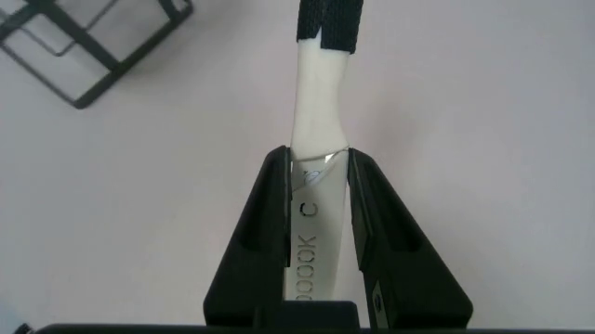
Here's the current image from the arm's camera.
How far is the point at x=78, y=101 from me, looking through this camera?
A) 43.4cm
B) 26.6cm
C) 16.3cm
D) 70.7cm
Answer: B
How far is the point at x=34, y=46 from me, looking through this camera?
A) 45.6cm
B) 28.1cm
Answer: B
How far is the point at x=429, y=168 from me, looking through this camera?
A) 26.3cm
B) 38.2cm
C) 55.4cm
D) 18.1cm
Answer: A
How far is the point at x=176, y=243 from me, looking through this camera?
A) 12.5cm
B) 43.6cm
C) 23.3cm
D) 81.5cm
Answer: C
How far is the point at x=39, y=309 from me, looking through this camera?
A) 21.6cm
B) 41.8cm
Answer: A
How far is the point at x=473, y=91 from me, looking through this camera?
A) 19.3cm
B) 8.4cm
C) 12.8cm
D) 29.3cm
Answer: D
